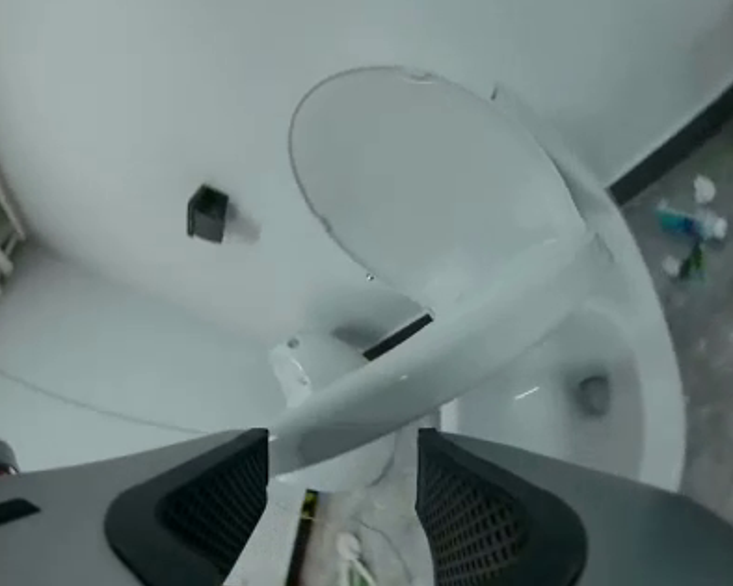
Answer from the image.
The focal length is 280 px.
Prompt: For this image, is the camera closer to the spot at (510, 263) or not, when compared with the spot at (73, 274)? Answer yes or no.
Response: yes

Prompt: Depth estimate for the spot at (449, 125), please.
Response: Looks like 32.2 cm.

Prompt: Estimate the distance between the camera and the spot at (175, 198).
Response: Estimated at 86.6 cm.

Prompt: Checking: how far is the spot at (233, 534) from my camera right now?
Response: 6.3 cm from the camera.

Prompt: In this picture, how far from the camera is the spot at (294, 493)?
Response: Roughly 140.8 cm from the viewpoint.

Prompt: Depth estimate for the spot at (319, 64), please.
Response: 51.1 cm or so.

